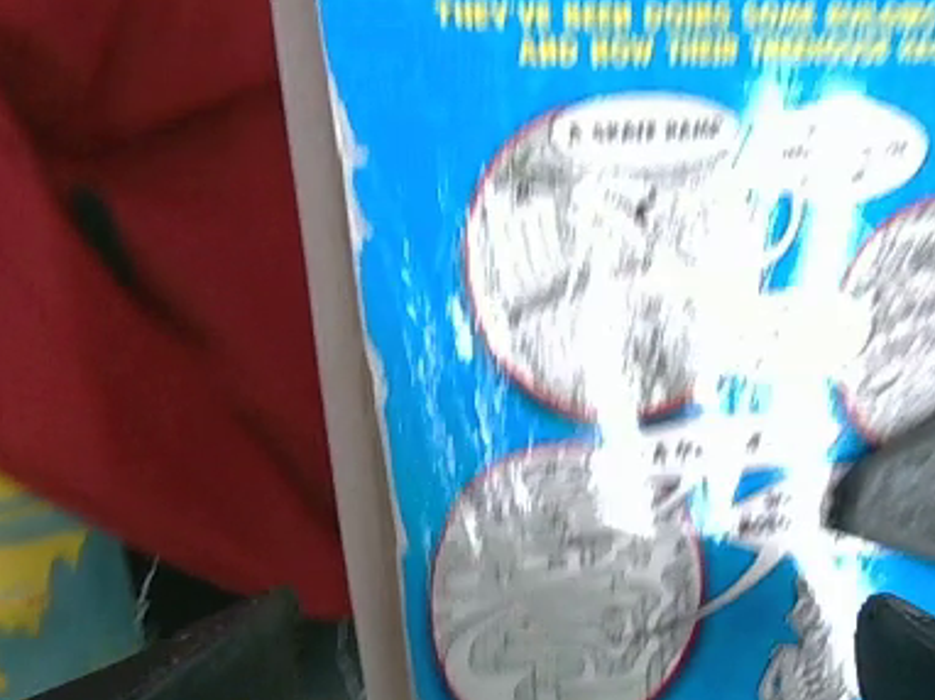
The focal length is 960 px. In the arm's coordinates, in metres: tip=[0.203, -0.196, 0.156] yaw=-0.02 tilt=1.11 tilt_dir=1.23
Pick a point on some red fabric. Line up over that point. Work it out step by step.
Red fabric: at (8, 52)
Where the gripper would land: (573, 614)
Error right in the picture ≈ -0.086 m
Error up in the picture ≈ 0.124 m
Picture right, in the arm's axes = (cos(yaw), sin(yaw)) = (cos(-0.02), sin(-0.02)) = (1.000, -0.020)
Picture up, in the arm's axes = (-sin(yaw), cos(yaw)) = (0.020, 1.000)
Move = error right * picture right + error up * picture up = -0.086 * (1.000, -0.020) + 0.124 * (0.020, 1.000) = (-0.084, 0.126) m
New position = tip + move = (0.203, -0.196) + (-0.084, 0.126) = (0.119, -0.070) m
Length of the move = sqrt((-0.084)^2 + 0.126^2) = 0.151 m
Lined up before moving (within 0.02 m)? 0.151 >= 0.02, so no
